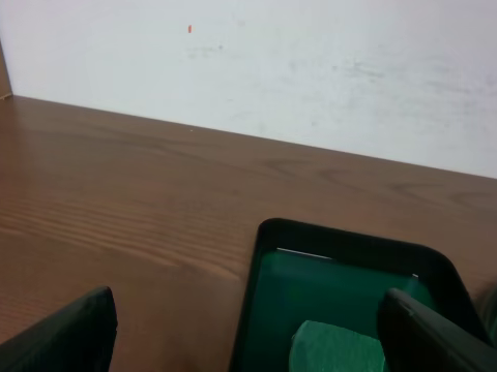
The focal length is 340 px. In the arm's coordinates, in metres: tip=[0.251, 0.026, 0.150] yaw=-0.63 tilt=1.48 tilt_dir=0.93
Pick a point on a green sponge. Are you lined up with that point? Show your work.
Green sponge: at (331, 349)
Going straight down, the gripper lands: below the image
Error right in the image: about 0.077 m
Error up in the image: about 0.077 m
Image right, in the arm's axes = (cos(yaw), sin(yaw)) = (cos(-0.63), sin(-0.63)) = (0.808, -0.589)
Image up, in the arm's axes = (-sin(yaw), cos(yaw)) = (0.589, 0.808)
Move = error right * image right + error up * image up = 0.077 * (0.808, -0.589) + 0.077 * (0.589, 0.808) = (0.108, 0.017) m
Target = tip + move = (0.251, 0.026) + (0.108, 0.017) = (0.359, 0.043) m
Distance to move = sqrt(0.108^2 + 0.017^2) = 0.109 m
Lined up (within 0.02 m)? 0.109 >= 0.02, so no
